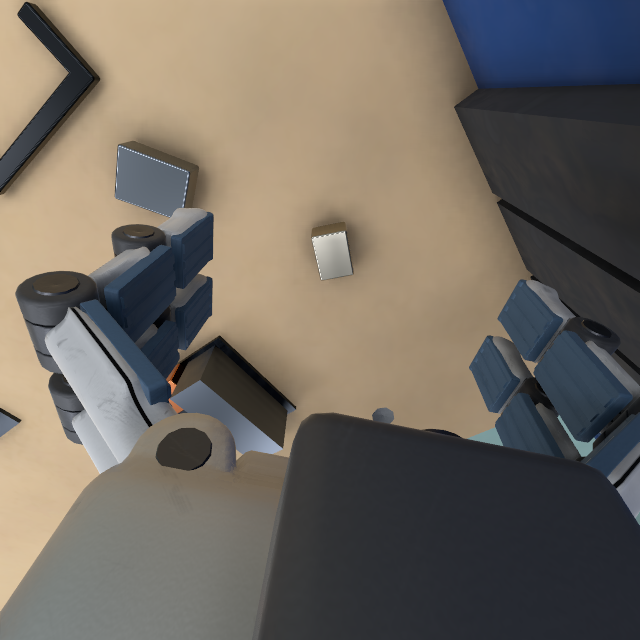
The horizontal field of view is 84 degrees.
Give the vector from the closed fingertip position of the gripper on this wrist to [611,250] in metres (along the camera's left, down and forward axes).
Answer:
(-0.129, -0.024, 0.024)

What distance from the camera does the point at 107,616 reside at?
0.113ft

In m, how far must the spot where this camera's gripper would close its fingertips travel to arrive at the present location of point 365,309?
0.229

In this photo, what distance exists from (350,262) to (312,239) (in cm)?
4.0

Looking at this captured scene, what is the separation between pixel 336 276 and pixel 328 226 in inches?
1.80

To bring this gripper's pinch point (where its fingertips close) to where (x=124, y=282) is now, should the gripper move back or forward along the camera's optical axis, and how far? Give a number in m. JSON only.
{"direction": "back", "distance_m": 0.063}

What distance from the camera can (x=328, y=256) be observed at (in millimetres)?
315

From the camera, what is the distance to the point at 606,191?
0.149 m

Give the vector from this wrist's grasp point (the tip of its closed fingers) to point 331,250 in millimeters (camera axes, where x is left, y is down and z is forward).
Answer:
(4, -52, 163)

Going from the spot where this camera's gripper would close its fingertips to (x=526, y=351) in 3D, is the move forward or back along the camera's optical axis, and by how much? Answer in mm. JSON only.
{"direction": "back", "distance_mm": 25}

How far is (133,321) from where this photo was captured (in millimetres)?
91

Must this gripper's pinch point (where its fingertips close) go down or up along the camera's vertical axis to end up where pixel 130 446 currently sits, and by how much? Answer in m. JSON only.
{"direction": "down", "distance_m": 0.031}

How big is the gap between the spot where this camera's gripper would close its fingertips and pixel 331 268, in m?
0.177

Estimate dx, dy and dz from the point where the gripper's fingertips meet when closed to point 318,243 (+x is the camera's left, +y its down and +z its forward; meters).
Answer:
(0.016, -0.057, 0.160)

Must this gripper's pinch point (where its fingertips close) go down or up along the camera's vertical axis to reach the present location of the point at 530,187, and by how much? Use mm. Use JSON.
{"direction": "up", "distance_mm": 74}

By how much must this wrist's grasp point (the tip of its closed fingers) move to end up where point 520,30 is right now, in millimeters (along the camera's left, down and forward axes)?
(-88, -138, 30)

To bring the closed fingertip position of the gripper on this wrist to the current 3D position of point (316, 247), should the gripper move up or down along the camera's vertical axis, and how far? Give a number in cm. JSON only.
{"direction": "up", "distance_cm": 5.4}

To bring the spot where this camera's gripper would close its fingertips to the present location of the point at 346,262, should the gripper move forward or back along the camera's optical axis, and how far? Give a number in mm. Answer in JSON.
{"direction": "forward", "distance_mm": 169}

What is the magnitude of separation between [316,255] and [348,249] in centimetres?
2.9

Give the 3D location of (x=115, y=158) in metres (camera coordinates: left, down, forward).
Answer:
(0.173, -0.137, 0.297)
